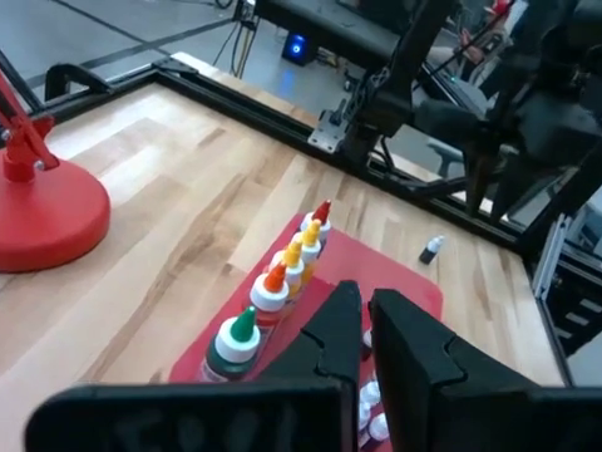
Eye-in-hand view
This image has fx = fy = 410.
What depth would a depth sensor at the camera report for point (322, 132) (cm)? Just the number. 74.1
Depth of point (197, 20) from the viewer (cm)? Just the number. 397.1
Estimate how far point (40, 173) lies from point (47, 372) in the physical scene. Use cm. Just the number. 20.0
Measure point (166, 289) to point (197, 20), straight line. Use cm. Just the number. 419.3
